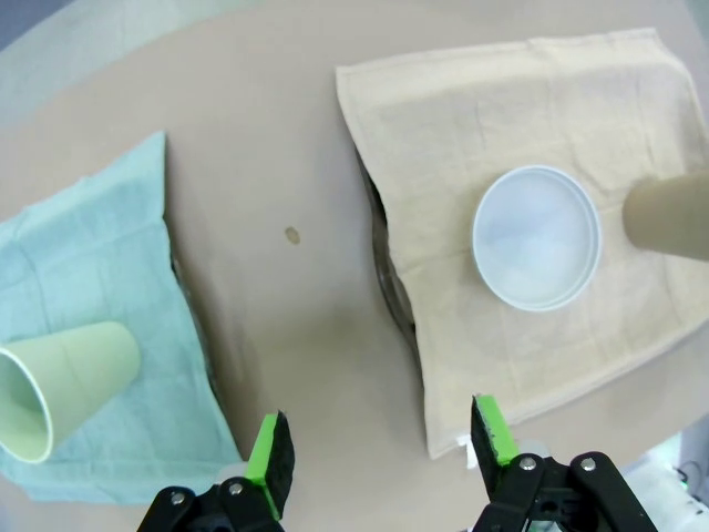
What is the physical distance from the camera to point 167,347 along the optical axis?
32.4 centimetres

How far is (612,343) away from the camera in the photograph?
0.307 m

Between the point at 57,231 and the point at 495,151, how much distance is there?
402mm

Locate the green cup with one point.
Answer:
(67, 388)

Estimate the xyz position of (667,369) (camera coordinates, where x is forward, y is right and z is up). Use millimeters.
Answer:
(303, 321, -95)

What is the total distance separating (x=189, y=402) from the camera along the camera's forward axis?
12.75 inches

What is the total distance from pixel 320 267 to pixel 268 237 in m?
0.052

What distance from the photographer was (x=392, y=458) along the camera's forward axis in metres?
0.370

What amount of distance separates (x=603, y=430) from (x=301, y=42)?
0.463m

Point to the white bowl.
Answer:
(537, 237)

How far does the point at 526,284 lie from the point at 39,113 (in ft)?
1.635

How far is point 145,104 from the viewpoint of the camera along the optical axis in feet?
1.048

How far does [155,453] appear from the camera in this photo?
0.327 metres

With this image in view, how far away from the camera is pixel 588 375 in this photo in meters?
0.305

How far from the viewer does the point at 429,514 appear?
38.1 cm

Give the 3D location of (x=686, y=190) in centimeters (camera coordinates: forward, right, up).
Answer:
(21.9, 25.4, 6.3)
